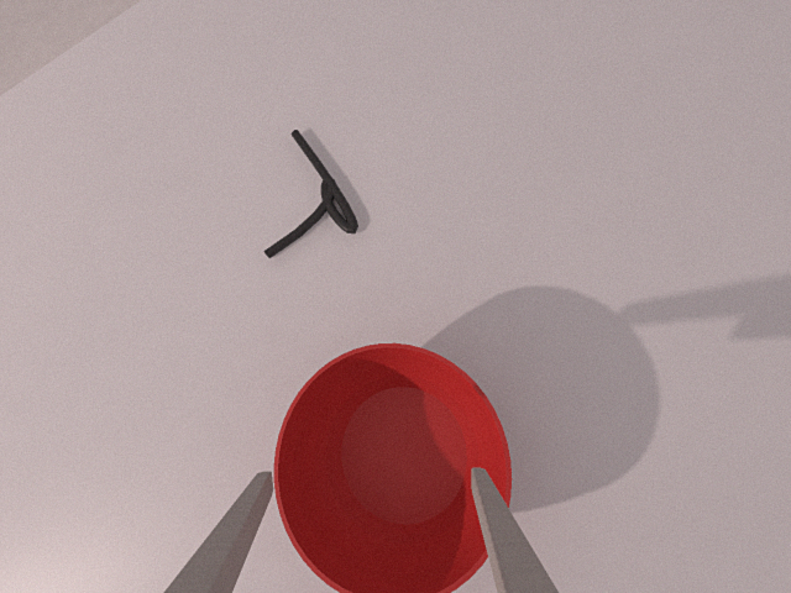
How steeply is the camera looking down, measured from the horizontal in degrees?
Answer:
70
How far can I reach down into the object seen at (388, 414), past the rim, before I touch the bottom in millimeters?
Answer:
38
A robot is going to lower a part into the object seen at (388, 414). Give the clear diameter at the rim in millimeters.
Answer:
94
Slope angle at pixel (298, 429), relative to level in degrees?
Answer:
78
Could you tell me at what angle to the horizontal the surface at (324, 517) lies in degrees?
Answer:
66
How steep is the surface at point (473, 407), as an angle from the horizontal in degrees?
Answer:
68
